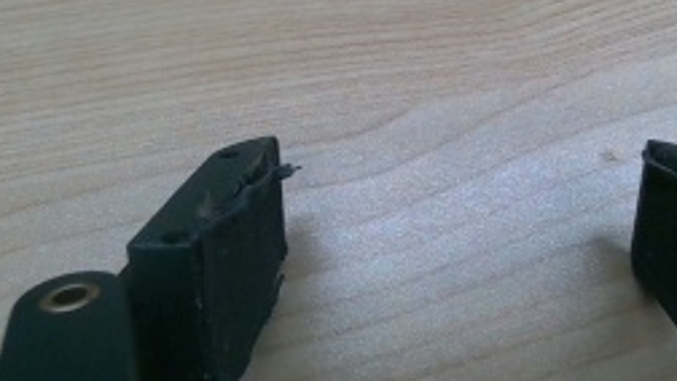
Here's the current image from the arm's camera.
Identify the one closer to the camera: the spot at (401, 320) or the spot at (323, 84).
the spot at (401, 320)
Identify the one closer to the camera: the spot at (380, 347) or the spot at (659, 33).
the spot at (380, 347)
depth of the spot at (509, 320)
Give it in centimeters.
about 10.0 centimeters
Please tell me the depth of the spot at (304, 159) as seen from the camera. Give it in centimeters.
about 11.8 centimeters
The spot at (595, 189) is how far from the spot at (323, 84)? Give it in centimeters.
about 6.0 centimeters
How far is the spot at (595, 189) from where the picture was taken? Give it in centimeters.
about 10.8 centimeters
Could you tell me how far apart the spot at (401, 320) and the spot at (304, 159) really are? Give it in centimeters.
about 3.7 centimeters
